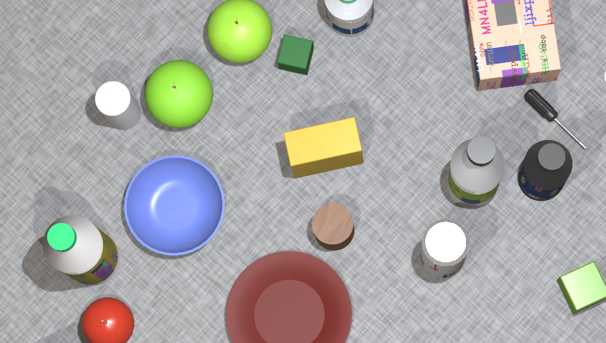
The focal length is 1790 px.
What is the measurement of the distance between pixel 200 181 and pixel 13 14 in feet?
1.036

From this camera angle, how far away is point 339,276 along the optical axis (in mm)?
2104

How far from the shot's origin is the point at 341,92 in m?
2.157

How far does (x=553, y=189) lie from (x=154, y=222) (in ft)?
1.561

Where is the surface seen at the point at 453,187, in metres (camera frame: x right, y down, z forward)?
(0.173, 0.018, 2.053)

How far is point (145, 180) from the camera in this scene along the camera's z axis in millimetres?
2134

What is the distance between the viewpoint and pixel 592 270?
206.2cm

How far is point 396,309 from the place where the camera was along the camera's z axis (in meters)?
2.111

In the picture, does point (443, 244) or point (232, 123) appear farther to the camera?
point (232, 123)

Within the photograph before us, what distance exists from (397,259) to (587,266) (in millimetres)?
224

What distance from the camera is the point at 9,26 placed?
2192 millimetres

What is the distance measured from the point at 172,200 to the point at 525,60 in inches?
17.75

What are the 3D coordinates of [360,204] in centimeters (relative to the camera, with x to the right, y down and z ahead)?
(6.9, 3.9, 213.4)

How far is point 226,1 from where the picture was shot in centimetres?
213.0

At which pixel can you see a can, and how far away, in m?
[444, 248], 1.985 m

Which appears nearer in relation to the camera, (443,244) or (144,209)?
(443,244)

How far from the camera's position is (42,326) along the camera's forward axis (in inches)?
83.81

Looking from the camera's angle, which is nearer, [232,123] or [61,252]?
[61,252]
